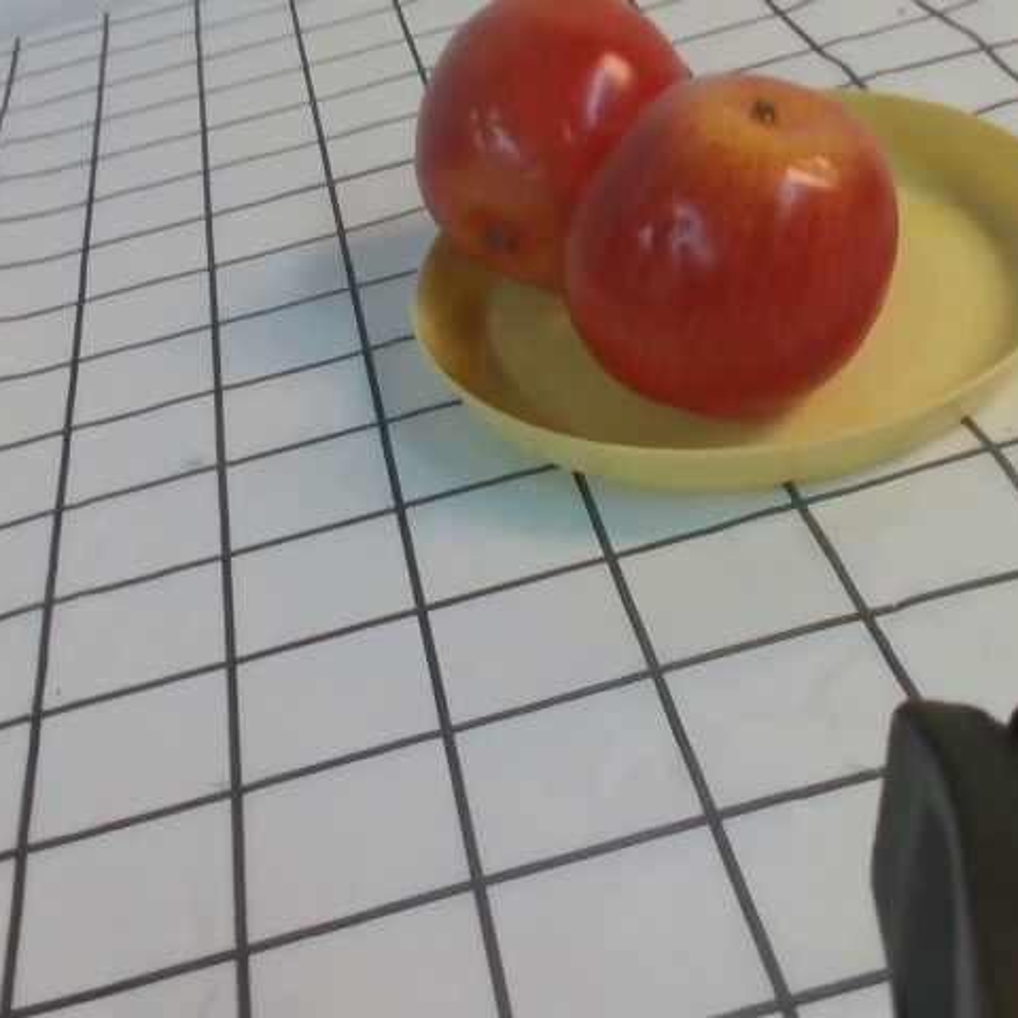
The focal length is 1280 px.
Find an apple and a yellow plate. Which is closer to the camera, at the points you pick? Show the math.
Apple: pixel (730, 255), depth: about 28.8 cm
Yellow plate: pixel (995, 227), depth: about 36.6 cm
Compare the depths: 28.8 < 36.6
Closer to the camera: apple
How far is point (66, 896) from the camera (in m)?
0.272
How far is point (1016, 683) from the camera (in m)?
0.265
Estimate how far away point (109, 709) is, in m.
0.309
